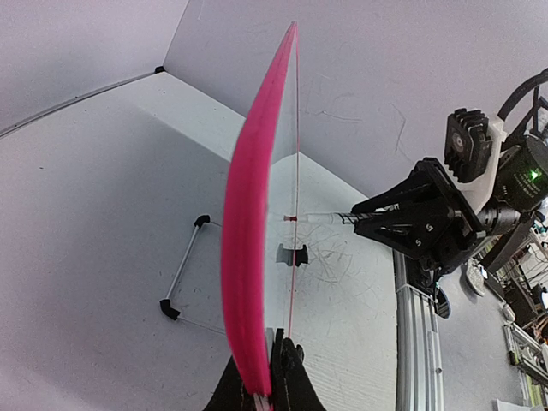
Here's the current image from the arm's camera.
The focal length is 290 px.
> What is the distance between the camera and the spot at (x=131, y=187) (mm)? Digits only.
389
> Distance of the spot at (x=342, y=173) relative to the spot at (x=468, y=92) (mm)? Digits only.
400
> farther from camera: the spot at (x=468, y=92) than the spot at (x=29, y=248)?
yes
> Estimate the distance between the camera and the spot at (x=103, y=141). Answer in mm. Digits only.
420
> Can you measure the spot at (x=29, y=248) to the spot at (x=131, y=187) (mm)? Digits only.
174
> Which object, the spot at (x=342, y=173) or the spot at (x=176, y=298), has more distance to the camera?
spot at (x=342, y=173)
